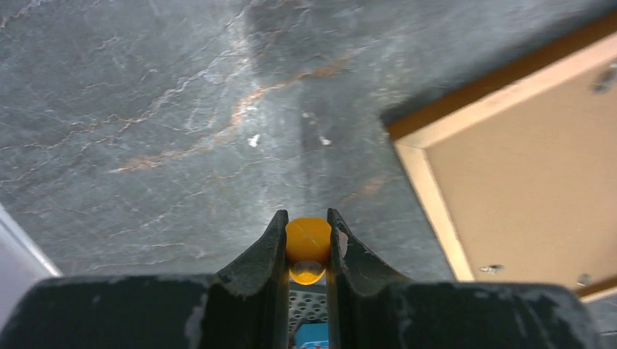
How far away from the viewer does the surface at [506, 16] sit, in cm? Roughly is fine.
17 centimeters
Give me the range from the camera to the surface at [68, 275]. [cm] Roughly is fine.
27 centimeters
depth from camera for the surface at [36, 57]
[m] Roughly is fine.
0.16 meters
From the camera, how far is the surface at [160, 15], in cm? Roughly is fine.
16 centimeters
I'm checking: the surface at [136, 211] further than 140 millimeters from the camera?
yes
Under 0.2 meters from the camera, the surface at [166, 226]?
no
